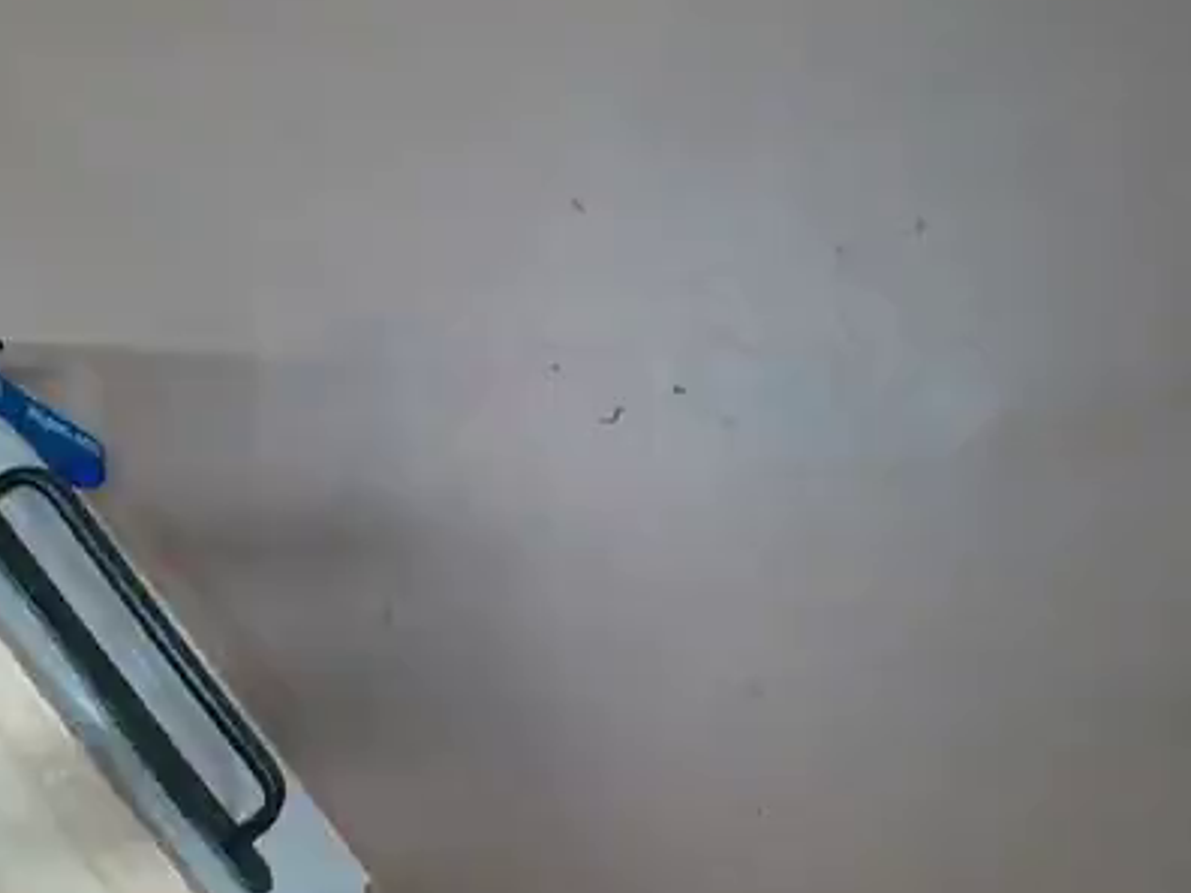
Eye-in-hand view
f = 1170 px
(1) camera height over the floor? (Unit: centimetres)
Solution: 58.7 cm.
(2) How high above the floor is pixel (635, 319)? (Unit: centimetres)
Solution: 0.0 cm.
